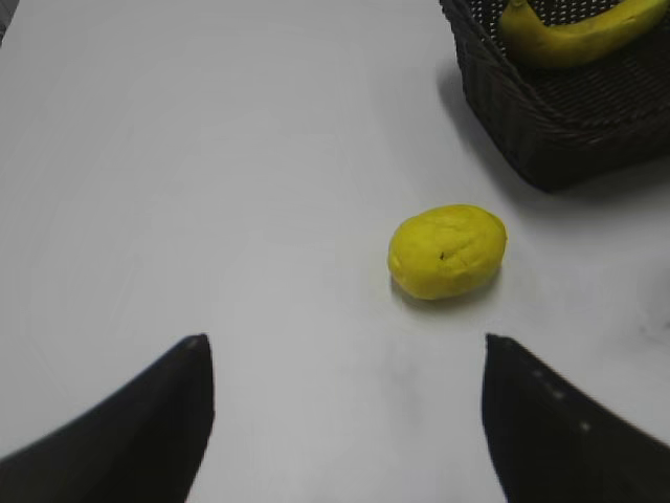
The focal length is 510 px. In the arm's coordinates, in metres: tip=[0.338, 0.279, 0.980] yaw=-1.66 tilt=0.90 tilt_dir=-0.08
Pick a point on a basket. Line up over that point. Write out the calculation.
Basket: pixel (555, 126)
Where the gripper would land: (344, 483)
Error right in the image ≈ 0.133 m
Error up in the image ≈ 0.198 m
Image right, in the arm's axes = (cos(yaw), sin(yaw)) = (cos(-1.66), sin(-1.66)) = (-0.089, -0.996)
Image up, in the arm's axes = (-sin(yaw), cos(yaw)) = (0.996, -0.089)
Move = error right × image right + error up × image up = 0.133 × (-0.089, -0.996) + 0.198 × (0.996, -0.089) = (0.185, -0.150) m
New position = tip + move = (0.338, 0.279) + (0.185, -0.150) = (0.523, 0.129) m
Length of the move = √(0.185² + (-0.150)²) = 0.238 m
Lined up to begin with (within 0.02 m)? 0.238 ≥ 0.02, so no
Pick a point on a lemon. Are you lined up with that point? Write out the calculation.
Lemon: pixel (447, 250)
Where the gripper would land: (344, 483)
Error right in the image ≈ 0.066 m
Error up in the image ≈ 0.130 m
Image right, in the arm's axes = (cos(yaw), sin(yaw)) = (cos(-1.66), sin(-1.66)) = (-0.089, -0.996)
Image up, in the arm's axes = (-sin(yaw), cos(yaw)) = (0.996, -0.089)
Move = error right × image right + error up × image up = 0.066 × (-0.089, -0.996) + 0.130 × (0.996, -0.089) = (0.124, -0.077) m
New position = tip + move = (0.338, 0.279) + (0.124, -0.077) = (0.462, 0.202) m
Length of the move = √(0.124² + (-0.077)²) = 0.146 m
Lined up (within 0.02 m)? 0.146 ≥ 0.02, so no
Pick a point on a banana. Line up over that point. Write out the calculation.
Banana: pixel (576, 36)
Where the gripper would land: (344, 483)
Error right in the image ≈ 0.197 m
Error up in the image ≈ 0.343 m
Image right, in the arm's axes = (cos(yaw), sin(yaw)) = (cos(-1.66), sin(-1.66)) = (-0.089, -0.996)
Image up, in the arm's axes = (-sin(yaw), cos(yaw)) = (0.996, -0.089)
Move = error right × image right + error up × image up = 0.197 × (-0.089, -0.996) + 0.343 × (0.996, -0.089) = (0.324, -0.227) m
New position = tip + move = (0.338, 0.279) + (0.324, -0.227) = (0.662, 0.052) m
Length of the move = √(0.324² + (-0.227)²) = 0.396 m
Lined up to begin with (within 0.02 m)? 0.396 ≥ 0.02, so no
